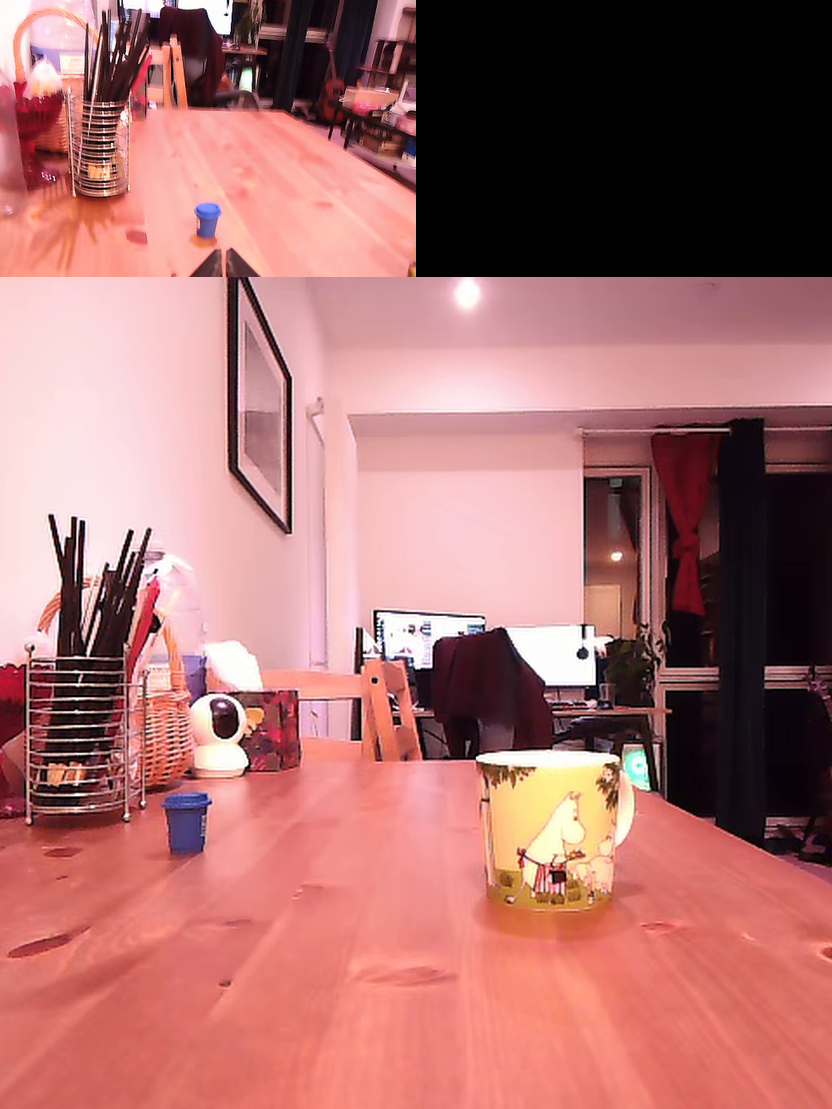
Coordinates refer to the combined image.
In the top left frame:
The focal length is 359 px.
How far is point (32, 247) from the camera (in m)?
0.440
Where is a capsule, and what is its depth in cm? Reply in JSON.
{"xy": [208, 219], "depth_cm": 47.1}
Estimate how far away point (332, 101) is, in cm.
320.4
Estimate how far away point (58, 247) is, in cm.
44.4
